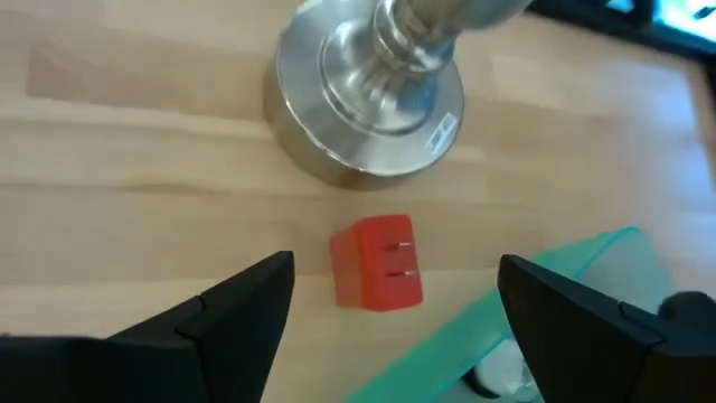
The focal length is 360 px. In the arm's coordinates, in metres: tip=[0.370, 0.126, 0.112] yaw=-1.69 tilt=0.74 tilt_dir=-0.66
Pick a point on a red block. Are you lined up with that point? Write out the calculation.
Red block: pixel (374, 256)
Going straight down, the gripper lands at: (295, 285)
Error right in the image ≈ 0.023 m
Error up in the image ≈ 0.011 m
Image right, in the arm's axes = (cos(yaw), sin(yaw)) = (cos(-1.69), sin(-1.69)) = (-0.119, -0.993)
Image up, in the arm's axes = (-sin(yaw), cos(yaw)) = (0.993, -0.119)
Move = error right · image right + error up · image up = 0.023 · (-0.119, -0.993) + 0.011 · (0.993, -0.119) = (0.008, -0.024) m
Target = tip + move = (0.370, 0.126) + (0.008, -0.024) = (0.378, 0.102) m
Distance to move = √(0.008² + (-0.024)²) = 0.025 m
Lined up (within 0.02 m)? 0.025 ≥ 0.02, so no
